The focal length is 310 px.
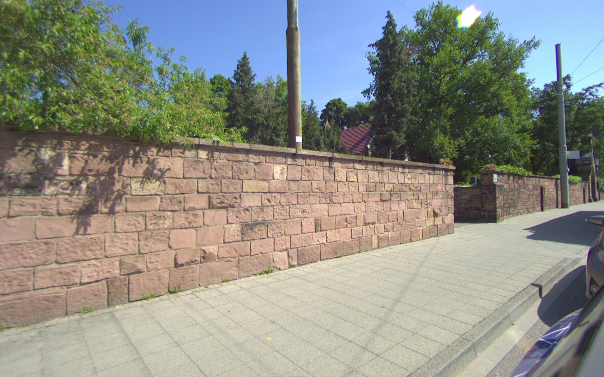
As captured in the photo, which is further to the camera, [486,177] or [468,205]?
[468,205]

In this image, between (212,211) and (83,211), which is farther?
(212,211)

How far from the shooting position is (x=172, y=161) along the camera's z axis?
4.00m

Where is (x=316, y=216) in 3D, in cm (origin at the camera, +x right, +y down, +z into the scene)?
(34, 55, 567)

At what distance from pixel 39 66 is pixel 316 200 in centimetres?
411

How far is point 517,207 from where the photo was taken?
14338 millimetres

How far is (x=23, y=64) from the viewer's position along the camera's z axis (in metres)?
2.82

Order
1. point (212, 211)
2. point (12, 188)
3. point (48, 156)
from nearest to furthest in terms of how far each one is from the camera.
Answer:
point (12, 188), point (48, 156), point (212, 211)

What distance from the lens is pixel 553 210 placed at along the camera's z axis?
17332 millimetres

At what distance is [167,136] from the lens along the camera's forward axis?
12.8 ft

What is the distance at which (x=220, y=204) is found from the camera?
439cm

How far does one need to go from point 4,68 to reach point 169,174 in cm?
176

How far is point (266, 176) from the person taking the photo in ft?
16.2

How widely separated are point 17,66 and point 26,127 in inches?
20.9

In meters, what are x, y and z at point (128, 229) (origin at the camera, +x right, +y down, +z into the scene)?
(-1.98, 0.50, 3.66)

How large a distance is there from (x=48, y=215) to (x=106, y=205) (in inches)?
20.1

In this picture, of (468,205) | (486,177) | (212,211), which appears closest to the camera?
(212,211)

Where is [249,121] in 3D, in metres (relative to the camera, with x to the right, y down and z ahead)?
(-4.00, -5.05, 25.71)

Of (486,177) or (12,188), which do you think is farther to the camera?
(486,177)

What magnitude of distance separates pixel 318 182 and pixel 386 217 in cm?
225

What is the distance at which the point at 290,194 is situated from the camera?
17.1 ft

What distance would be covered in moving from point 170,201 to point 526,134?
32.9 metres

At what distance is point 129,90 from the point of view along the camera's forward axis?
12.9ft
